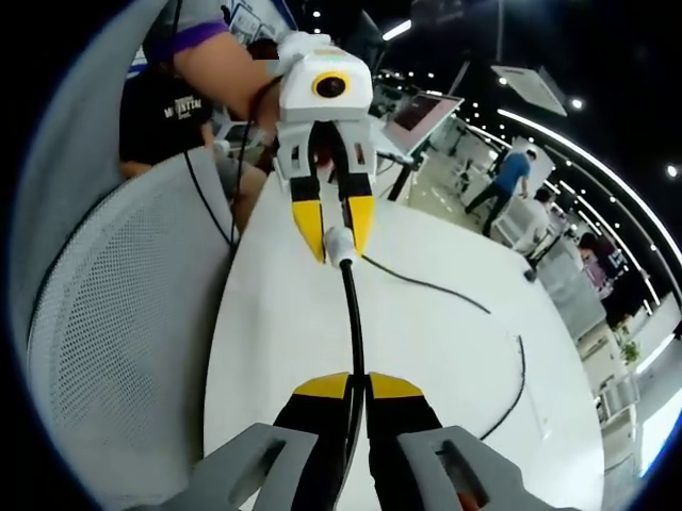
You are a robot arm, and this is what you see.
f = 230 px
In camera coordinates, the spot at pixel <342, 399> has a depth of 8cm.
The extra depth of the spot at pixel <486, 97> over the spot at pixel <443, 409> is 313cm.
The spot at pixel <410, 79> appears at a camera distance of 394cm.
